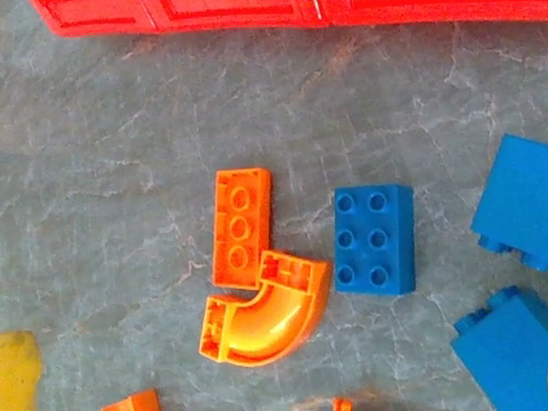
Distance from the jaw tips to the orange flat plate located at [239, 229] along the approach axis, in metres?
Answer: 0.171 m
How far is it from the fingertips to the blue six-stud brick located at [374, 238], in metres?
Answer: 0.136 m
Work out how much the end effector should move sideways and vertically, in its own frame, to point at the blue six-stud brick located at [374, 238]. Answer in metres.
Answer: 0.035 m to the right, then 0.055 m down
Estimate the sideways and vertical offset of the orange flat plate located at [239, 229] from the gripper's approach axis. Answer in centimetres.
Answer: 3.1 cm to the left, then 8.3 cm down
